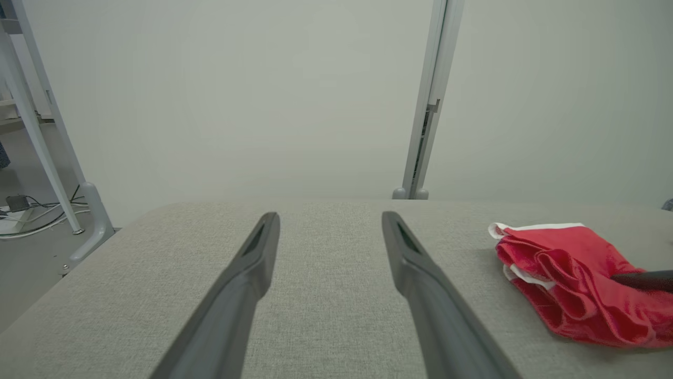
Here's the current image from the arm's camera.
Can you tell how far the point at x=608, y=137 is from the camera? Use cm. Return JSON. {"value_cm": 75.0}
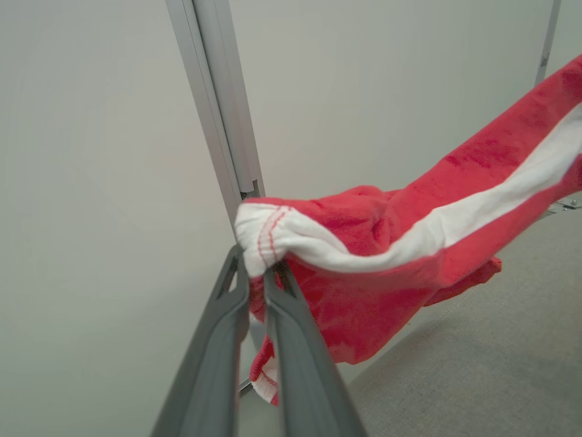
Can you tell how far the point at x=73, y=235 is from the camera? Use cm. Return JSON. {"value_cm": 32.6}
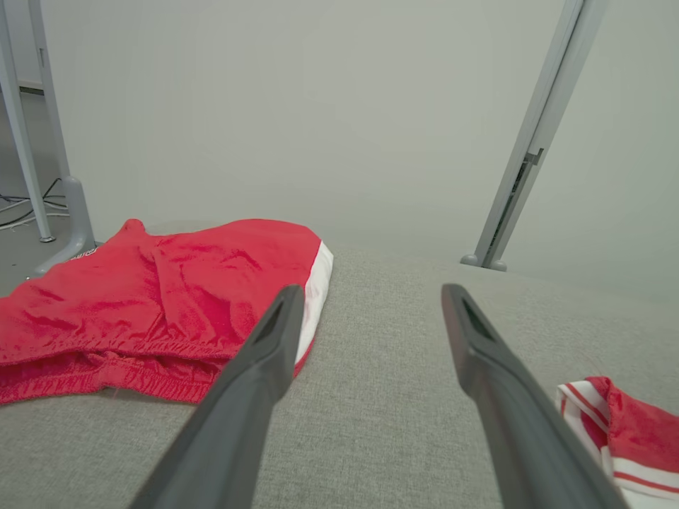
Can you tell how far the point at x=512, y=55 is from the camera? Use cm. Return JSON. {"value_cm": 62.0}
